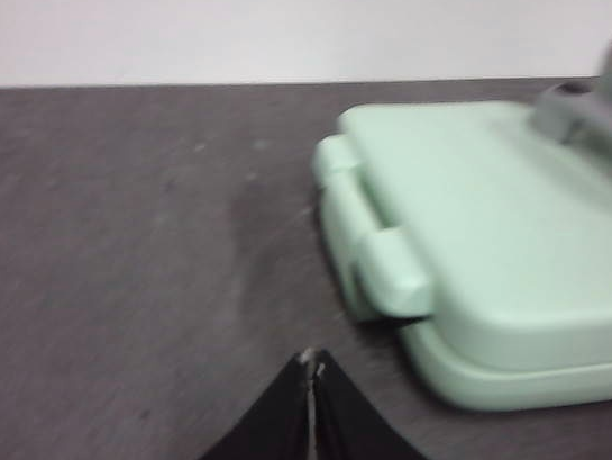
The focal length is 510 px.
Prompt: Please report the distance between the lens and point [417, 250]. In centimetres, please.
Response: 26.3

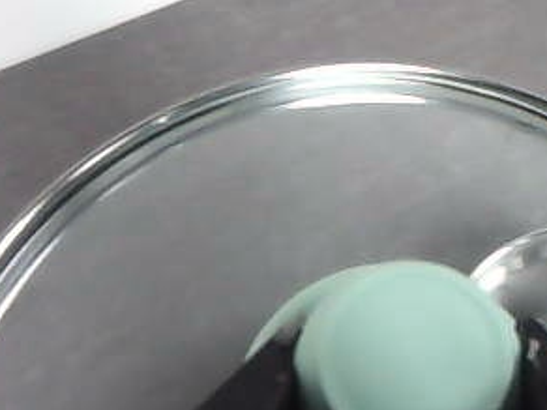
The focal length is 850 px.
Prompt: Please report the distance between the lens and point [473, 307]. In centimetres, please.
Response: 10.8

